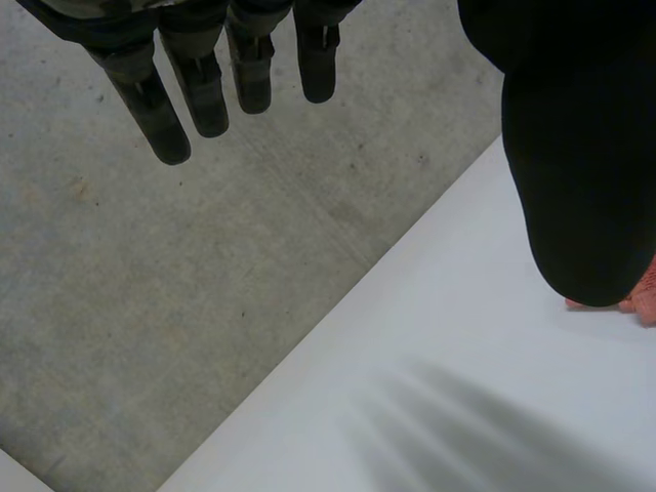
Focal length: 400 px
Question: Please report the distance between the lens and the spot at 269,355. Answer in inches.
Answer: 26.1 in

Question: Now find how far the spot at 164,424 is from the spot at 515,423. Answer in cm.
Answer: 55.8 cm

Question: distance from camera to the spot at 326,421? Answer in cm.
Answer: 38.2 cm

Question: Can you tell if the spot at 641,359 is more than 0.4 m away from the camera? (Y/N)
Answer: N

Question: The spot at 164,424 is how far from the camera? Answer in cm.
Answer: 61.8 cm

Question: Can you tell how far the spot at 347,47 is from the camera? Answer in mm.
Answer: 709 mm

